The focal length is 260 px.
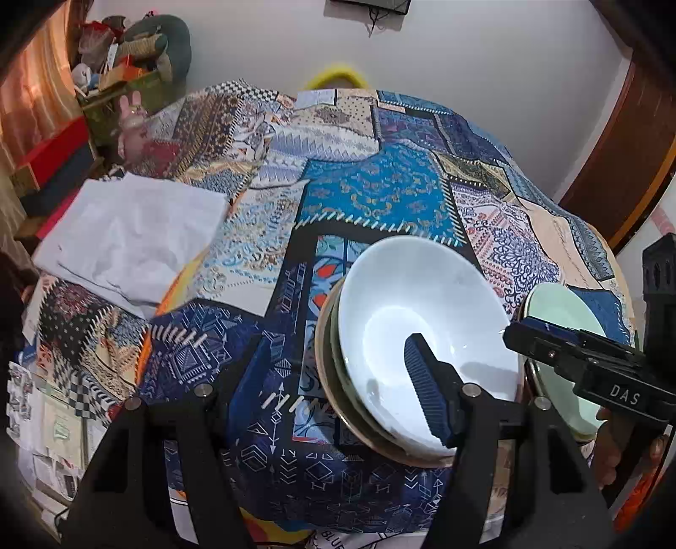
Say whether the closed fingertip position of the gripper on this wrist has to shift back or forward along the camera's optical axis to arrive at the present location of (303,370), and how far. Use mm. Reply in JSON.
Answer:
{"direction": "forward", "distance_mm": 43}

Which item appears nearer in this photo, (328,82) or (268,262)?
(268,262)

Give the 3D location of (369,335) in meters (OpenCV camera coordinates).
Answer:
(0.022, 0.043, 0.177)

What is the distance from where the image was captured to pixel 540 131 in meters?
1.298

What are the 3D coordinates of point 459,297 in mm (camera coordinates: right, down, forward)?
(95, 19, 189)

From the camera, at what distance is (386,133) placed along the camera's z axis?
1.973 ft

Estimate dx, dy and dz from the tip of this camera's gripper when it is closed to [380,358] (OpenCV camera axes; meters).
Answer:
(0.029, 0.025, 0.041)

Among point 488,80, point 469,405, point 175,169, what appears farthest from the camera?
point 488,80

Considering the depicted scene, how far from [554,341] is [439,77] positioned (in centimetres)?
163.0

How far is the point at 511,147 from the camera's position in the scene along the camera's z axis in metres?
1.462

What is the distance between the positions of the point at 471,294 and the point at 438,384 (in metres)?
0.130

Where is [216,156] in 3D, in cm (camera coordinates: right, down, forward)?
(-34.1, -32.3, 61.3)

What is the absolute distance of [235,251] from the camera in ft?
0.893

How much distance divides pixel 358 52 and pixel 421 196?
127.6cm

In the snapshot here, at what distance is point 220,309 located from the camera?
200mm

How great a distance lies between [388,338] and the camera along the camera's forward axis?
18.1 centimetres

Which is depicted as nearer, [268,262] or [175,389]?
[175,389]

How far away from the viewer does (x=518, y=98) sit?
112.6 cm

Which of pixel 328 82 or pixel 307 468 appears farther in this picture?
pixel 328 82

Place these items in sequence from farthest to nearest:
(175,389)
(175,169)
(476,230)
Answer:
(175,169), (476,230), (175,389)

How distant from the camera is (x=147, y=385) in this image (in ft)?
0.547

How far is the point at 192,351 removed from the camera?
0.566 ft

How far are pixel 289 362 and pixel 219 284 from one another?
0.341 ft

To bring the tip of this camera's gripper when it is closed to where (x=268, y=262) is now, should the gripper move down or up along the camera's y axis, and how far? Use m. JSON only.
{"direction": "up", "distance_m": 0.046}

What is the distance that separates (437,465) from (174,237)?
486 millimetres

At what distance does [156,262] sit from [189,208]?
11.8 cm

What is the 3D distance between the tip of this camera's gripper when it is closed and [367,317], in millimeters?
53
